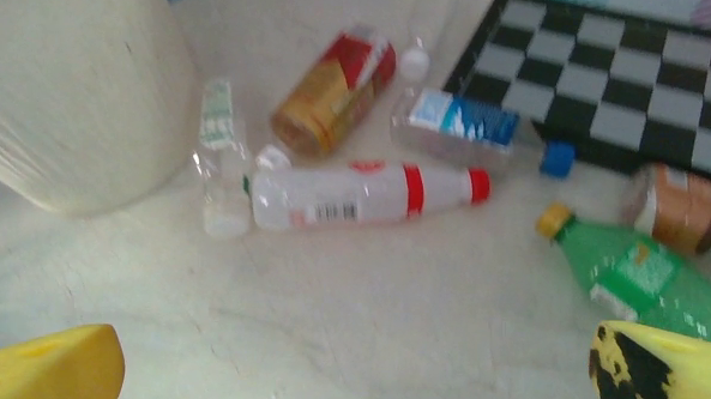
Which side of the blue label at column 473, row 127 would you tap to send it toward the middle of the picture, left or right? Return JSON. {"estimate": "right"}
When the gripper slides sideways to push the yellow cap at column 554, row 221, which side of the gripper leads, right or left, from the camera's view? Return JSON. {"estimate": "right"}
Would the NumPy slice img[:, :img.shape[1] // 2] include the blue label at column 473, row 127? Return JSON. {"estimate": "no"}
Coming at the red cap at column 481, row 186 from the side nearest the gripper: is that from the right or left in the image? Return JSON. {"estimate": "left"}
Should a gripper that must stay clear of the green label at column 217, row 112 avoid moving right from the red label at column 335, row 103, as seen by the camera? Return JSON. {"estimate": "no"}
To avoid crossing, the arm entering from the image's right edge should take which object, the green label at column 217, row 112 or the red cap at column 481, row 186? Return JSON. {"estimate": "the red cap"}
